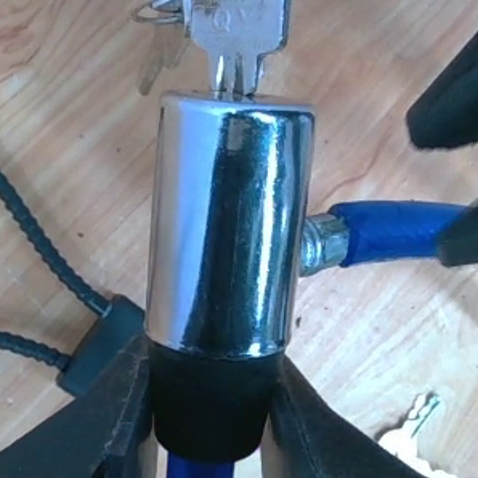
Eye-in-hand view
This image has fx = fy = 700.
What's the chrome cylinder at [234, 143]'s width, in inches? 0.9 in.
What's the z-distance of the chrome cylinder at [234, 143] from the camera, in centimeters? 10.0 cm.
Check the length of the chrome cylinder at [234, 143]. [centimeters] 4.0 cm.
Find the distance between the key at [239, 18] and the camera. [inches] 4.2 in.
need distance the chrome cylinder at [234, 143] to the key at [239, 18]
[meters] 0.021 m.
